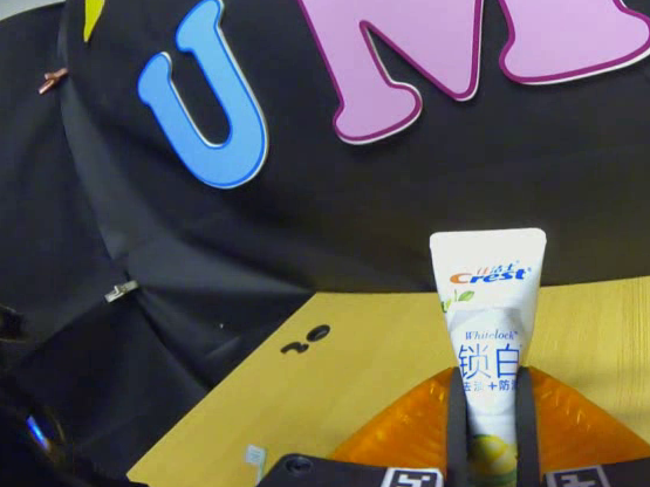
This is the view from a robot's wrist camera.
Operator: farther from camera: the point at (x=184, y=213) or the point at (x=518, y=260)? Format: JSON
Robot: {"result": "point at (x=184, y=213)"}
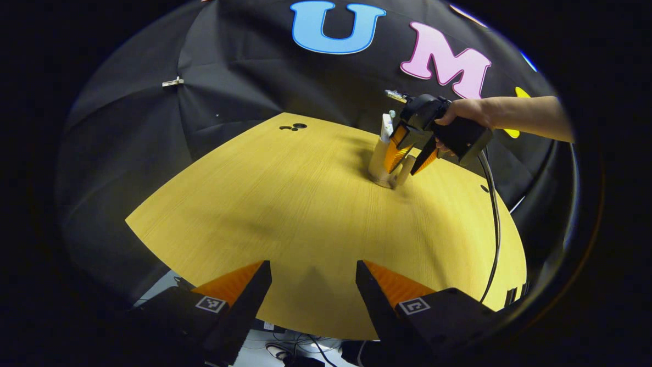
Operator: farther from camera: the point at (x=292, y=185) or the point at (x=347, y=178)? Format: JSON
Robot: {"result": "point at (x=347, y=178)"}
